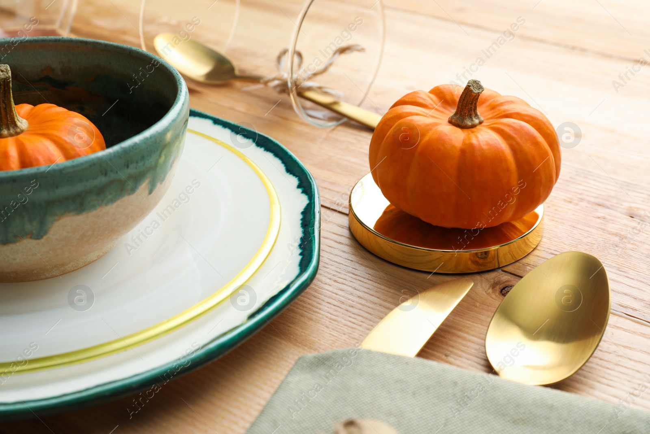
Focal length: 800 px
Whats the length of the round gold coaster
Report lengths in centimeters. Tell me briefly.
Around 8.6 cm, longest side.

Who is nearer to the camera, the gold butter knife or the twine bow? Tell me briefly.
The gold butter knife is the nearer one.

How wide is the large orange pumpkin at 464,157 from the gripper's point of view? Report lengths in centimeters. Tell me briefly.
I'd estimate 8.8 cm.

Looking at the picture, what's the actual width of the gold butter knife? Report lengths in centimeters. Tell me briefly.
1.8 cm or so.

